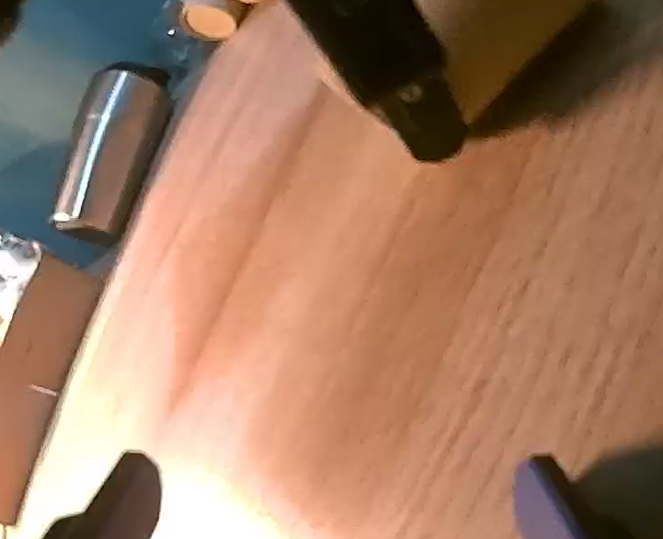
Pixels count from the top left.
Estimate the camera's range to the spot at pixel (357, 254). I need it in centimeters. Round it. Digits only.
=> 21
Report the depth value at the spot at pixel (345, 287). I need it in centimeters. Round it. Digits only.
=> 21
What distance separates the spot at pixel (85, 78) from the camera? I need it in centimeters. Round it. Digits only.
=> 54
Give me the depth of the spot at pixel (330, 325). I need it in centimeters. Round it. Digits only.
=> 20
